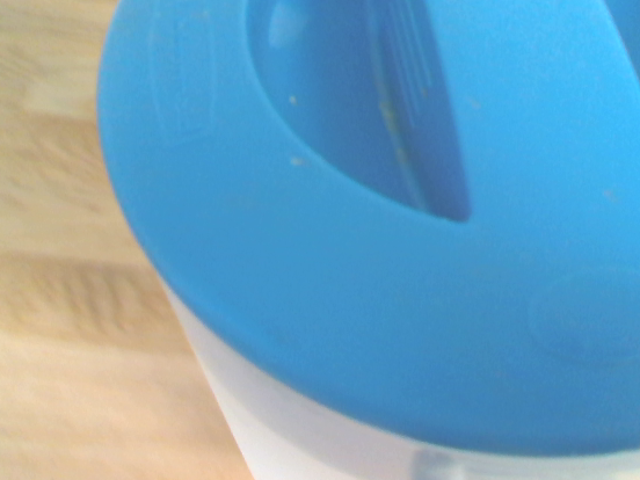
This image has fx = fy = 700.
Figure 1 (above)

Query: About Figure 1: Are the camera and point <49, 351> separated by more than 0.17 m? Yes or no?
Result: yes
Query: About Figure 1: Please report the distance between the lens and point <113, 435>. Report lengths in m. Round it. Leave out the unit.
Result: 0.36
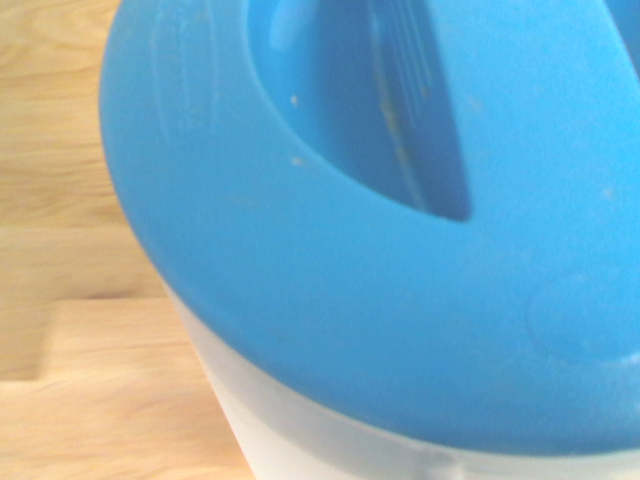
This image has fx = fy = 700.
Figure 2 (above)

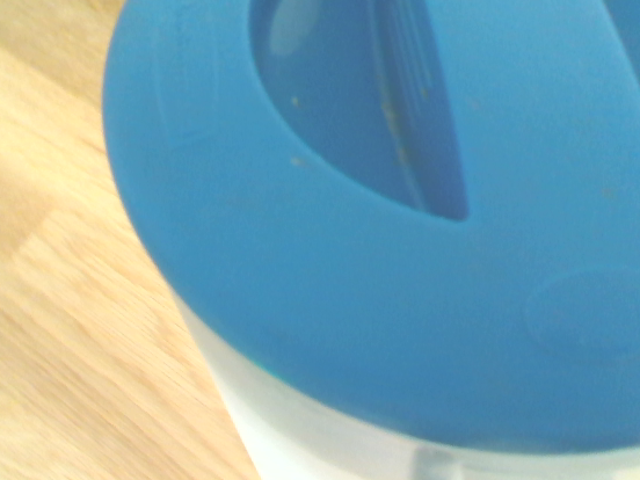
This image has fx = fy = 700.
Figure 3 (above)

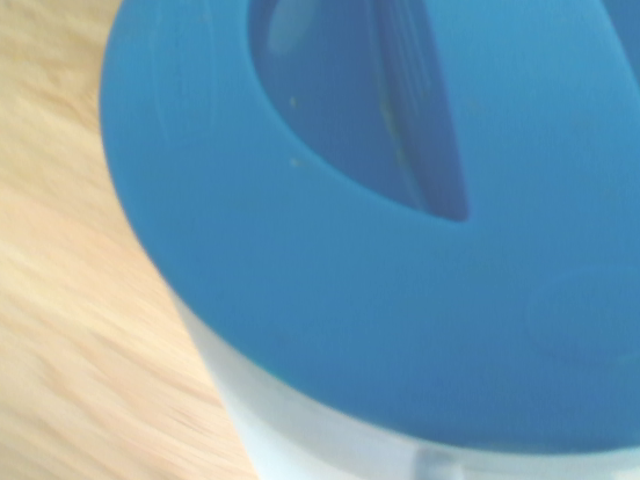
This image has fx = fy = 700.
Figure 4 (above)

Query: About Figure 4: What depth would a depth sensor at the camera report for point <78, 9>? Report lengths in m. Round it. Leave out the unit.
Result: 0.43
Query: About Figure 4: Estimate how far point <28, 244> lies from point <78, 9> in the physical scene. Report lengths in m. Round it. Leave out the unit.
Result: 0.15
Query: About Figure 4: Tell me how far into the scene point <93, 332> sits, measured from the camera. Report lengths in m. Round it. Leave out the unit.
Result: 0.41
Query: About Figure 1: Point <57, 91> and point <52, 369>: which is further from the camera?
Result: point <57, 91>
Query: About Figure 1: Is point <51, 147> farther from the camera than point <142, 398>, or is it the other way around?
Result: point <51, 147>
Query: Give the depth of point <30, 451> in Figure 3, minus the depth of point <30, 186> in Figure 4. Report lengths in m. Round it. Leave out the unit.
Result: -0.05
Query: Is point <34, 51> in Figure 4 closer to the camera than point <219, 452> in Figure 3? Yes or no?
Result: no
